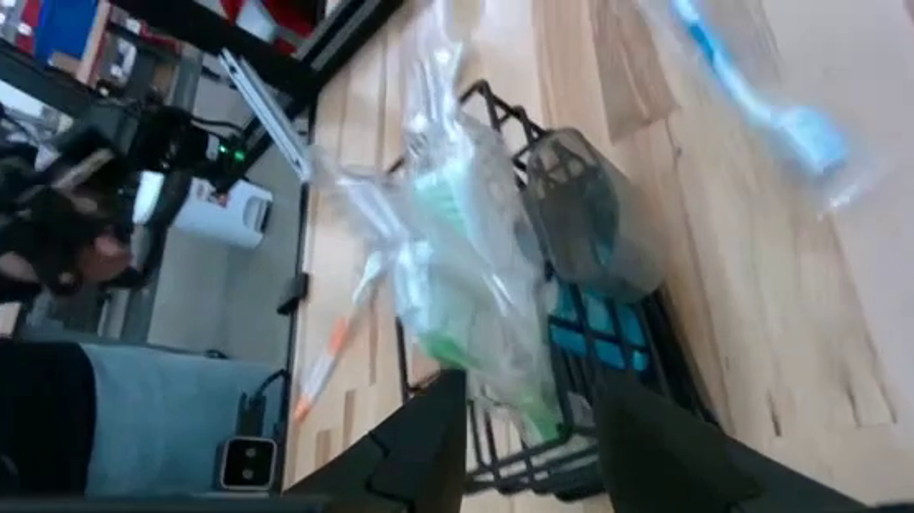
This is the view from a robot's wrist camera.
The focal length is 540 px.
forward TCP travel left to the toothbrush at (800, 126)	14 centimetres
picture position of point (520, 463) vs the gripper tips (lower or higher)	lower
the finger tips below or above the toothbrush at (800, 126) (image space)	below
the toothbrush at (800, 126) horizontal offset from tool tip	12 centimetres right
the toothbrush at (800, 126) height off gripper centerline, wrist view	5 centimetres up
